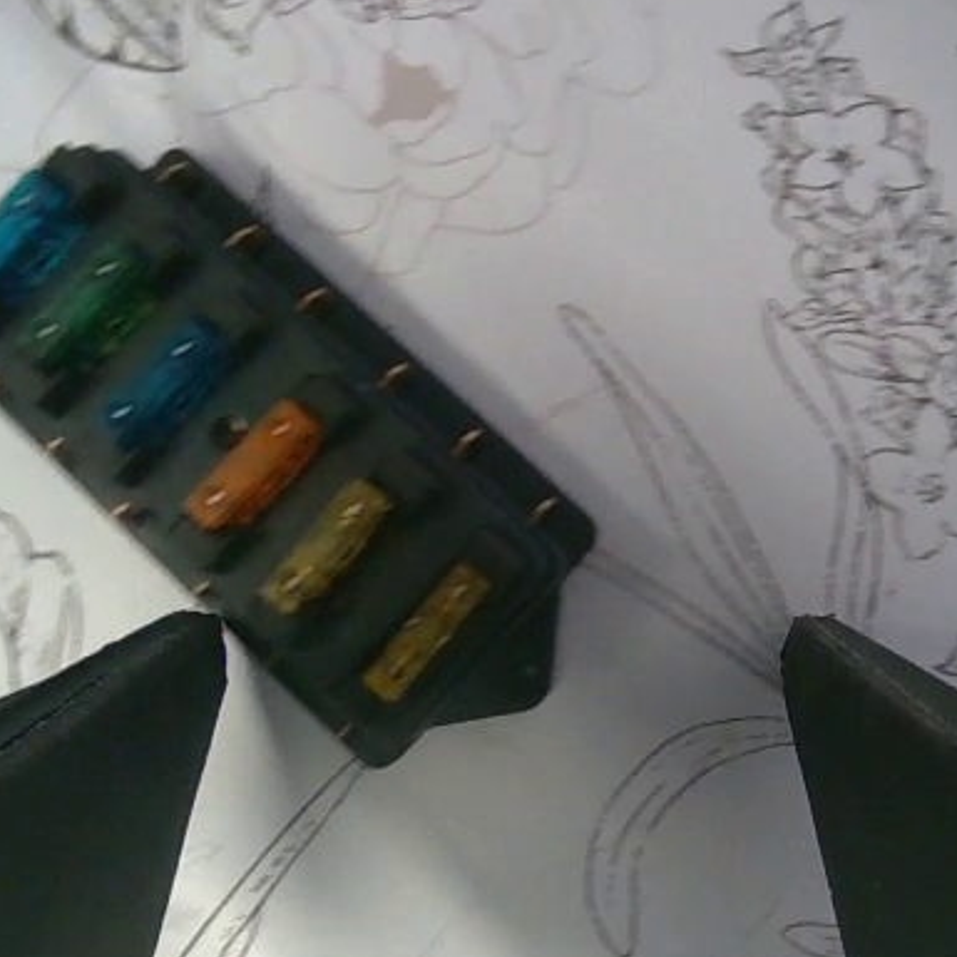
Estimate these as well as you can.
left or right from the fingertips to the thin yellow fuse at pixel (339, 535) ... left
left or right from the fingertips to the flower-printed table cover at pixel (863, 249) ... right
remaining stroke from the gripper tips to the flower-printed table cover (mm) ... 51
